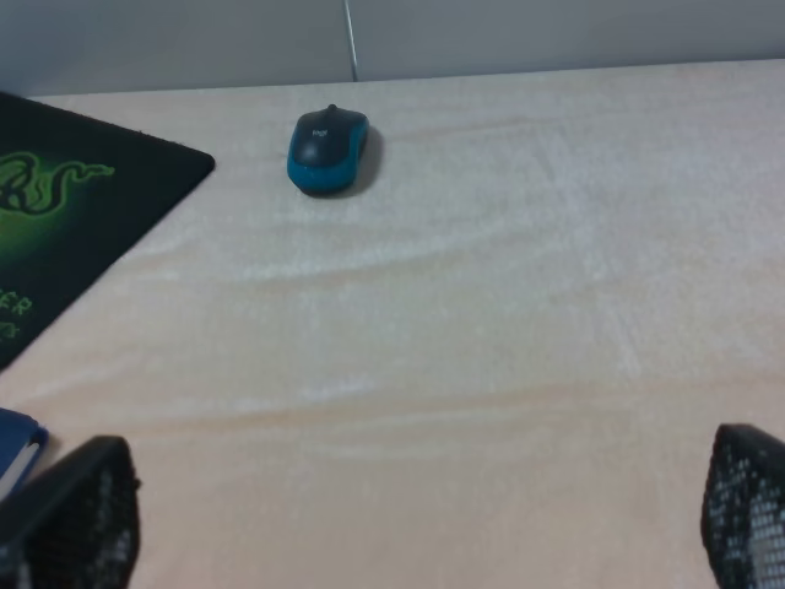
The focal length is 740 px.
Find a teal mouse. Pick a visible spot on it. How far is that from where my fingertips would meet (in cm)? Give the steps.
Where the fingertips would meet: pixel (418, 489), depth ≈ 12.0 cm
Teal mouse: pixel (326, 147), depth ≈ 54.7 cm
Forward = object depth - fingertip depth = 54.7 - 12.0 = 42.7 cm
Right of the fingertips ≈ -5.1 cm
Down from the fingertips ≈ -14.3 cm
Total distance = √(forward² + right² + down²) = √(42.7² + (-5.1)² + (-14.3)²) = 45.3 cm
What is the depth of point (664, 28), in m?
0.639
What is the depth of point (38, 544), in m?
0.089
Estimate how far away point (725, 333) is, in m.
0.446
